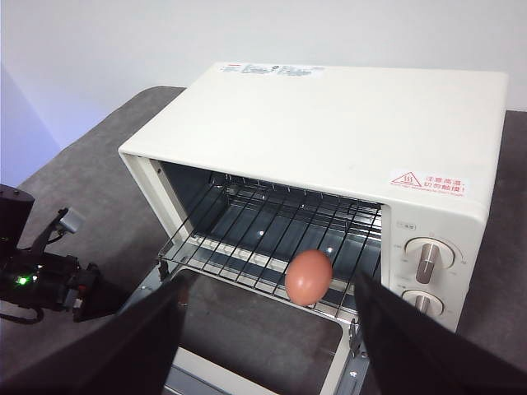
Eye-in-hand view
Straight-line range from the fingertips to the oven @ (346, 123): 10.3 in.
